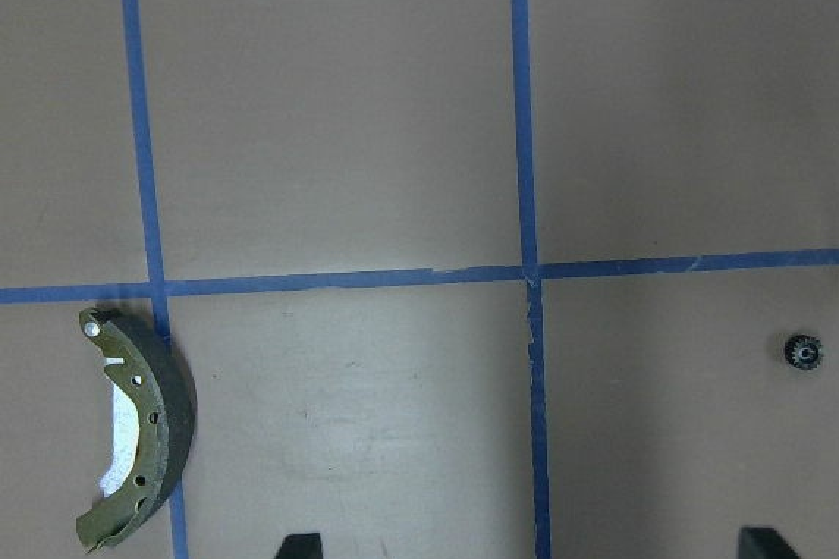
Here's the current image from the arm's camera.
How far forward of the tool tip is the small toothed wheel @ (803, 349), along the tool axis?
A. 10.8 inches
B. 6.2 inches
A
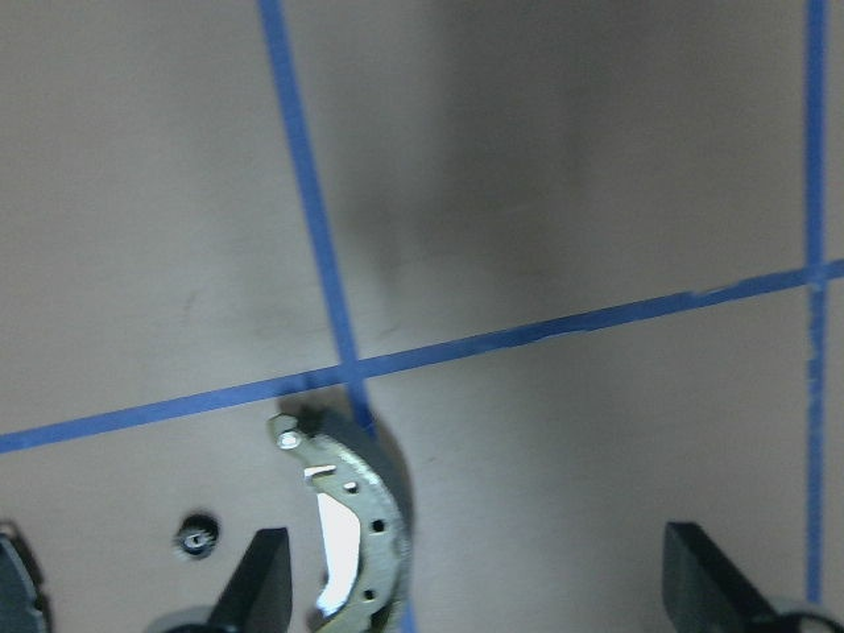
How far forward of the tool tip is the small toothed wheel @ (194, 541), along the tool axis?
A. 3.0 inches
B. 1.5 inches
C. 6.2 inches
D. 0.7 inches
C
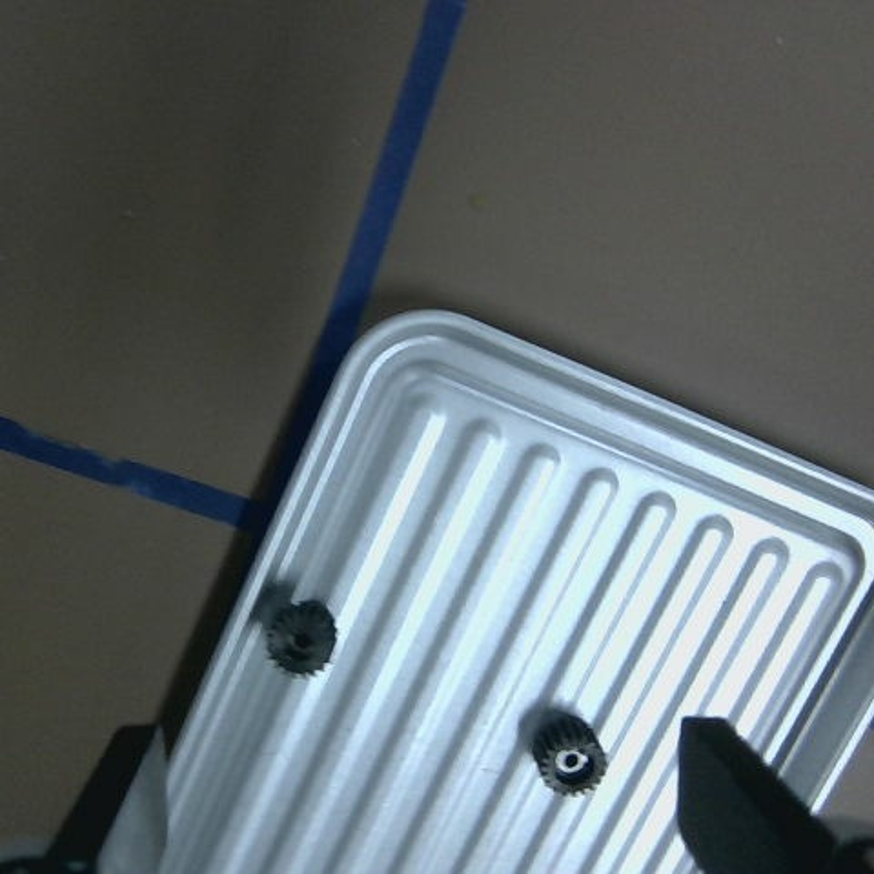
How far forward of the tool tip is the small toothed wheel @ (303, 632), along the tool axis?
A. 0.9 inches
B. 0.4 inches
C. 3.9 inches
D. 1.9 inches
C
